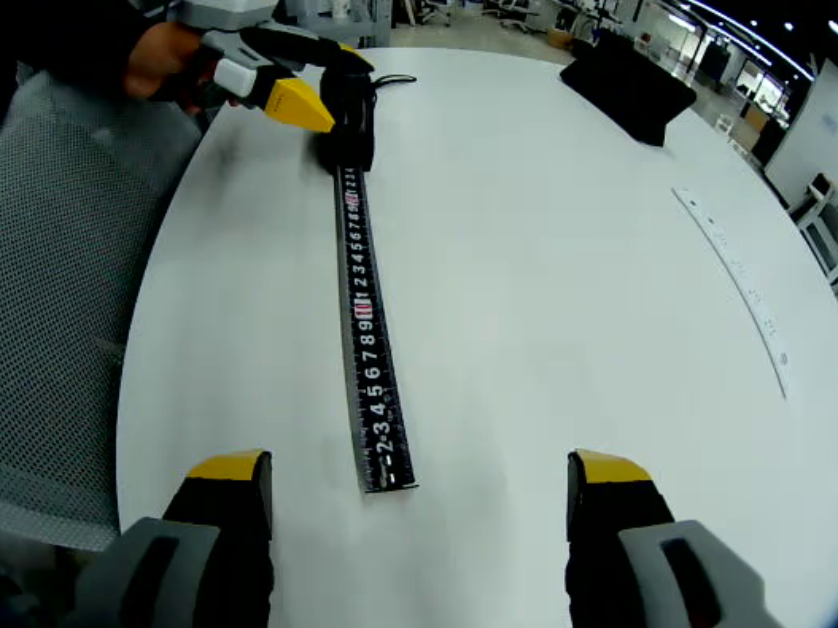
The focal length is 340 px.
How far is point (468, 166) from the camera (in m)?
0.293
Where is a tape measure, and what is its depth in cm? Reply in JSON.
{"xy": [376, 415], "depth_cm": 15.9}
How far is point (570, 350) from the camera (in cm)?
19.7
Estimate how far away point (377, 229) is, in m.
0.242
